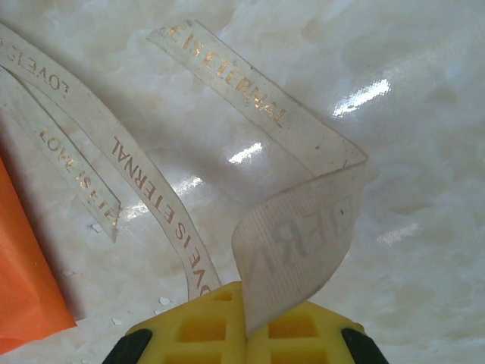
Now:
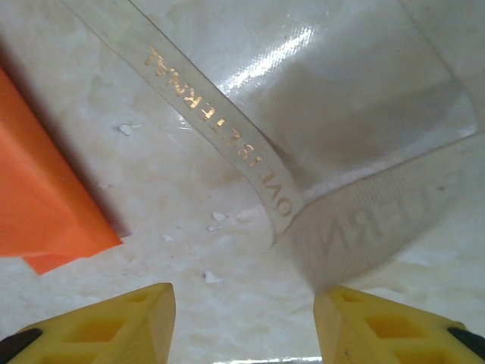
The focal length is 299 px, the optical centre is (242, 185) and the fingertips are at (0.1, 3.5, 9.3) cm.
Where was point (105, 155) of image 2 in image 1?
[75, 246]
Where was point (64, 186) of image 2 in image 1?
[34, 271]
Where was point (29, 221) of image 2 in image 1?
out of view
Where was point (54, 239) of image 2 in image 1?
[11, 321]
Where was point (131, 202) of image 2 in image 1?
[90, 288]
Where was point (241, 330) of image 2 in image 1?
out of view
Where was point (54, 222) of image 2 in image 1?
[15, 303]
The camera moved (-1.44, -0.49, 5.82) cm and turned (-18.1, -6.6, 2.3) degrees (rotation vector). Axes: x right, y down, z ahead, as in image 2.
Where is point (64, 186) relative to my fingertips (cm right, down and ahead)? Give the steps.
Same point in image 1: (34, 271)
Lens distortion: small
Corrected for the turn = (34, 271) rotated by (18.1, 6.6, -2.3) degrees = (90, 179)
Parallax in x = 90 − 64 = 26 px
Pixels from centre = 90 − 242 = -152 px
Depth = (focal length × move right − pixels from centre × move ahead) ÷ parallax = (299 × (-1.44) − (-152) × 5.82) ÷ 26 = (-430.56 − (-884.64)) ÷ 26 = 454.08 ÷ 26 = 17.5 cm
Right of the camera ≈ -10.6 cm
Down from the camera ≈ 0.1 cm
Offset = (right, down, depth) − fingertips = (-10.6, 0.1, 17.5) − (0.1, 3.5, 9.3) = (-10.7, -3.4, 8.2) cm
Would the fingertips close on that exact spot? no
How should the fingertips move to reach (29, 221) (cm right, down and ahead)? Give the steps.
Same point in image 1: out of view, so can't triangulate
Depth by eye ≈ 19.5 cm
Right of the camera ≈ -14.1 cm
Down from the camera ≈ 2.4 cm
Offset = (right, down, depth) − fingertips = (-14.1, 2.4, 19.5) − (0.1, 3.5, 9.3) = (-14.2, -1.1, 10.2) cm
Would the fingertips close on that exact spot? no
